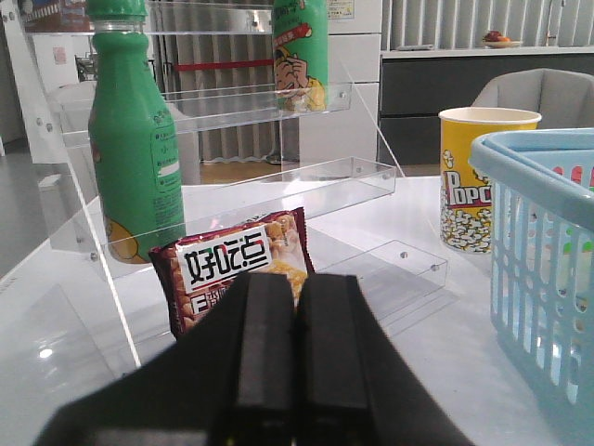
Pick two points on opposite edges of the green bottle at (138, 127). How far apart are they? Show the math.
Actual size: about 6.4 cm
Opposite edges: (89, 135), (173, 123)
Size in the image = sqrt((173 - 89)^2 + (135 - 123)^2) = 85 px
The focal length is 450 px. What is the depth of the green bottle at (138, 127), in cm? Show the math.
Distance from the camera = focal length * actual size / size in the image = 450 * 6.4 / 85 = 33.9 cm
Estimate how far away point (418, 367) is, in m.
0.401
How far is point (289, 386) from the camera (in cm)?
7.5
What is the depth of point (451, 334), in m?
0.444
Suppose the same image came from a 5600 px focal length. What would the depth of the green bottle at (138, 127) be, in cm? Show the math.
Distance from the camera = focal length * actual size / size in the image = 5600 * 6.4 / 85 = 421.6 cm
